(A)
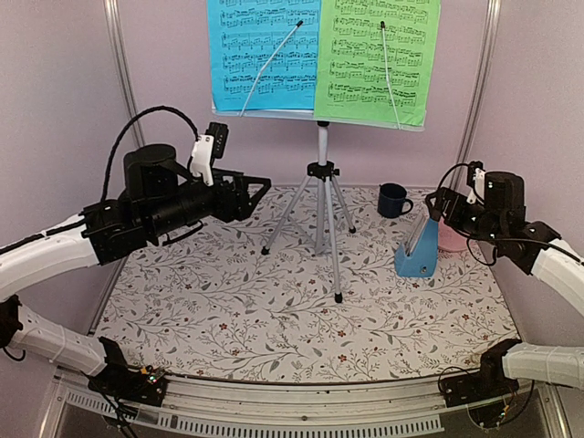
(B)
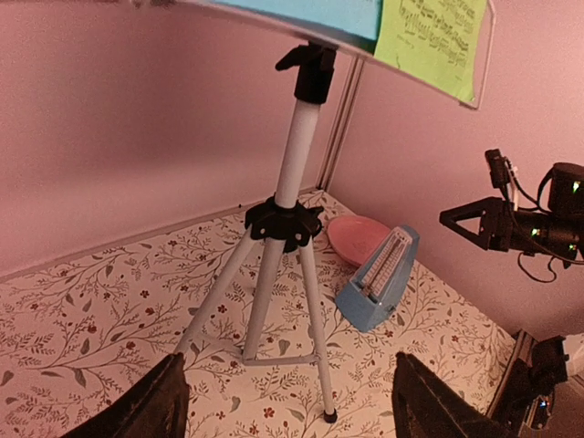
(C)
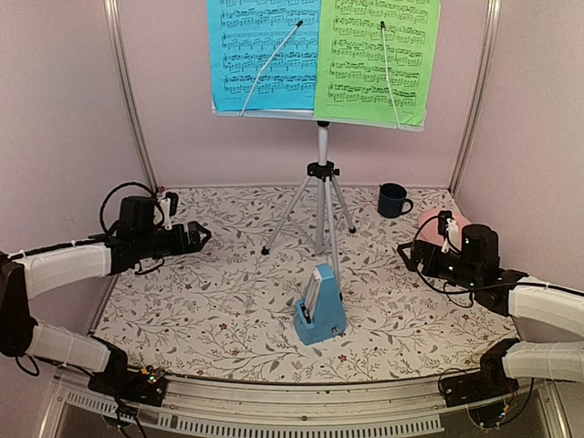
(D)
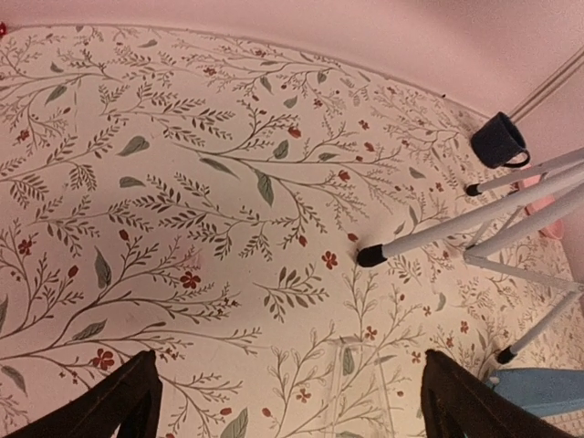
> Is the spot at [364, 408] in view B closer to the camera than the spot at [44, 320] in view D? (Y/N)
N
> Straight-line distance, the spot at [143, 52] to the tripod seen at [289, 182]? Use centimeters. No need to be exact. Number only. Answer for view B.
40
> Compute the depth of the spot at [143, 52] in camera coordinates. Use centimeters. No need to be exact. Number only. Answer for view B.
44
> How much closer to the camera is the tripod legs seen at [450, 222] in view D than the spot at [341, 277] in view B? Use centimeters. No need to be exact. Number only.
41
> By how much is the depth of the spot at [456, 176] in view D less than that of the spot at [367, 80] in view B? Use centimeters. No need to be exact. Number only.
34
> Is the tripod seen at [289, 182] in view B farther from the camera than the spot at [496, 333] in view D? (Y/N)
N
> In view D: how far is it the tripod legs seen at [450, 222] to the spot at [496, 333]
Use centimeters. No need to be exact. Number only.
23
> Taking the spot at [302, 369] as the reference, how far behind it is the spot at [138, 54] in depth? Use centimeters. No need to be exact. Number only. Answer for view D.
8
